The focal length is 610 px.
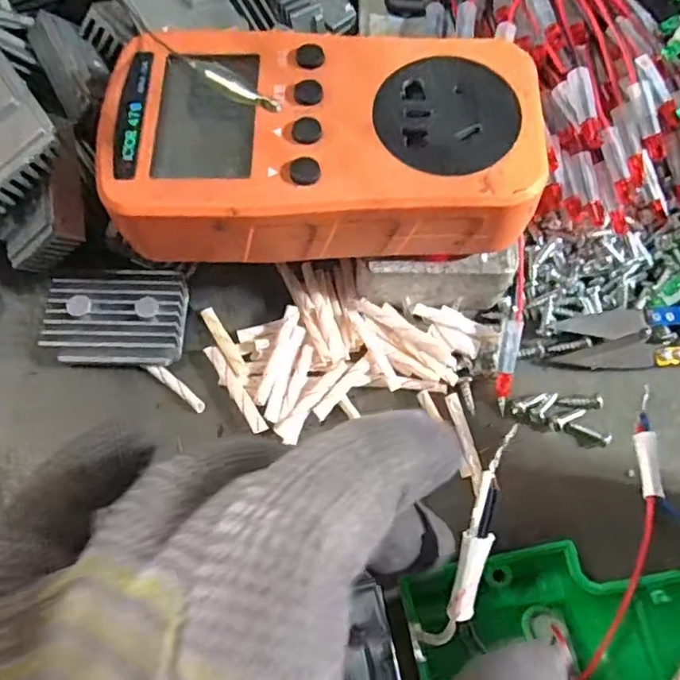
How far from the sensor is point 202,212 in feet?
0.553

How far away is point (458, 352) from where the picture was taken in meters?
0.217

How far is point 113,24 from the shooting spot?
8.58 inches

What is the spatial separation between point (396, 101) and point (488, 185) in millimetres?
39

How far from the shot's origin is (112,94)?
182mm

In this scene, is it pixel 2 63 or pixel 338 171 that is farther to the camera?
pixel 2 63

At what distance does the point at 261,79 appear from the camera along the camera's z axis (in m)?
0.182

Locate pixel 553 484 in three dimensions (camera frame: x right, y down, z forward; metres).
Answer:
(0.072, 0.048, 0.206)

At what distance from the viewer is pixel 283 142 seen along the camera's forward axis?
0.174 metres

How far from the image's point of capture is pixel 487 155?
0.172 meters

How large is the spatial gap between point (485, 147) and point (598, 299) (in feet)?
0.287

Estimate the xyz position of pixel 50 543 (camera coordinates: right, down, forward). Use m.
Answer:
(-0.059, 0.041, 0.124)

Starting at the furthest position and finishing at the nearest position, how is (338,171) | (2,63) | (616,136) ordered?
(616,136)
(2,63)
(338,171)

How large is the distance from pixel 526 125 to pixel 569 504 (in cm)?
12.2

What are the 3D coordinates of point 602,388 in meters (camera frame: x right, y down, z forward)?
(0.093, 0.017, 0.216)

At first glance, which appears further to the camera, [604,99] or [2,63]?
[604,99]

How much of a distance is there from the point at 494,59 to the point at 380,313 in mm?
88

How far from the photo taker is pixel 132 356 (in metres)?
0.214

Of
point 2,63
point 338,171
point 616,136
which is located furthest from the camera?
point 616,136

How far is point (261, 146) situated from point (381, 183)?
3.6 cm

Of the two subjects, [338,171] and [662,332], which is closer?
[338,171]

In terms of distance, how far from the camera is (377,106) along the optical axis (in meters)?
0.178

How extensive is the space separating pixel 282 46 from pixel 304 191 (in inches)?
2.05
